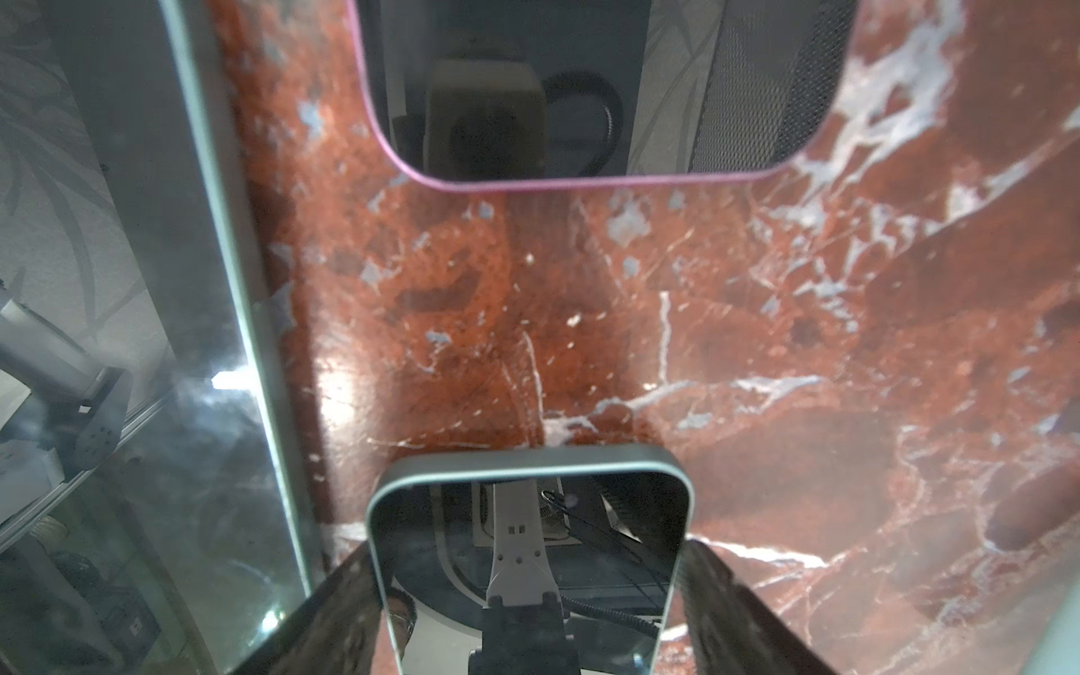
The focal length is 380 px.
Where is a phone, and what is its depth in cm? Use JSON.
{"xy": [635, 68], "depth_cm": 5.5}
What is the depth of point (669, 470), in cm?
8.3
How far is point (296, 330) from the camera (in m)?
0.072
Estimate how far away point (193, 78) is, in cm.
4.8
